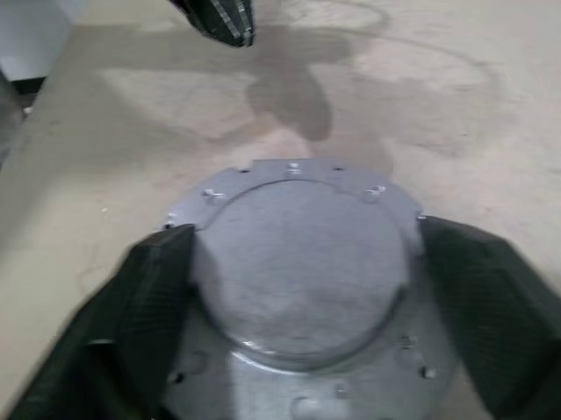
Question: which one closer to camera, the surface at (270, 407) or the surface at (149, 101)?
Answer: the surface at (270, 407)

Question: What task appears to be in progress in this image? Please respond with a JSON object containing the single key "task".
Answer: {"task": "grasping or handling a part with a gripper above a work surface"}

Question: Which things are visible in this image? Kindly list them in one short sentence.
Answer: The image shows a grey round part with a flange, two dark gripper fingers, a dark pointed object at the top edge, and a pale surface with shadows.

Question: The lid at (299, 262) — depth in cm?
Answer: 9 cm

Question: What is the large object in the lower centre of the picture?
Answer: A grey, round, flanged cover or housing

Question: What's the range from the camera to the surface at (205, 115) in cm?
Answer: 19 cm

